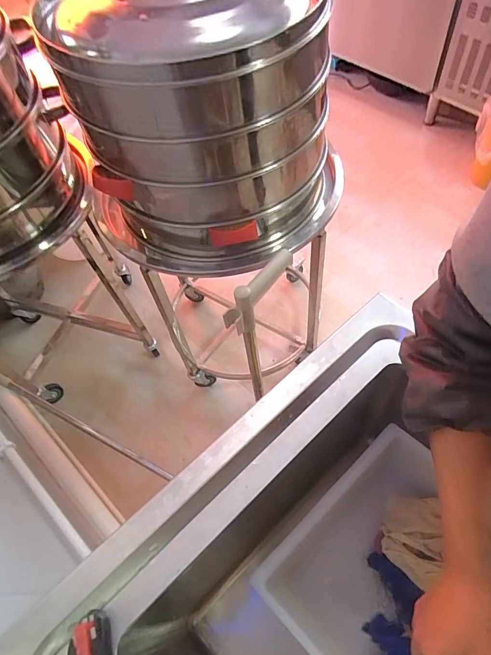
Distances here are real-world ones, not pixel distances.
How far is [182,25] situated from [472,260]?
0.576 metres

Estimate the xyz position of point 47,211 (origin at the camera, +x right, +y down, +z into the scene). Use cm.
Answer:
(-45.3, -25.0, 102.0)

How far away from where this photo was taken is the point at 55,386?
1331 mm

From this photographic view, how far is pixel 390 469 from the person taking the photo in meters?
0.543

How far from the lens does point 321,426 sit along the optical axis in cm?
39.3

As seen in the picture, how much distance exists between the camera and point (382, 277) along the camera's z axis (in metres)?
1.473

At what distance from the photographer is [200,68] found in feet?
1.889

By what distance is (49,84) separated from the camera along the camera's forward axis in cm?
105.1

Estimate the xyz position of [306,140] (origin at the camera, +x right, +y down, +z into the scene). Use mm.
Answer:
(114, -312, 729)

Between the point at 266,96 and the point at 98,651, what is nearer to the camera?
the point at 98,651

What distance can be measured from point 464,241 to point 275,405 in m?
0.237

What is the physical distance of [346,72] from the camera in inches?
93.69

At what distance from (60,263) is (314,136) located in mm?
1336

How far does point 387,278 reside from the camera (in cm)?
146.7

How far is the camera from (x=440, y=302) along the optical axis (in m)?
0.300

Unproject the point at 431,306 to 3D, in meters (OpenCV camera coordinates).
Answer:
(0.157, -0.014, 0.312)

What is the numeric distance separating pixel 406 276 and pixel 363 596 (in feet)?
4.021

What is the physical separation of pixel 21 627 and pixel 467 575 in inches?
15.85

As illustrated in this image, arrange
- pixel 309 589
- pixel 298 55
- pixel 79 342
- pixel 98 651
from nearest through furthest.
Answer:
pixel 98 651 < pixel 309 589 < pixel 298 55 < pixel 79 342

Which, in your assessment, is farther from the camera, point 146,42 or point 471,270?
point 146,42

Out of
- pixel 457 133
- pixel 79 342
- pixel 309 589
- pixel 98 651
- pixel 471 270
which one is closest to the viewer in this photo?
pixel 471 270

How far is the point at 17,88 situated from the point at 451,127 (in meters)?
1.931

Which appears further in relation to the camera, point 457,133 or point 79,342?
point 457,133
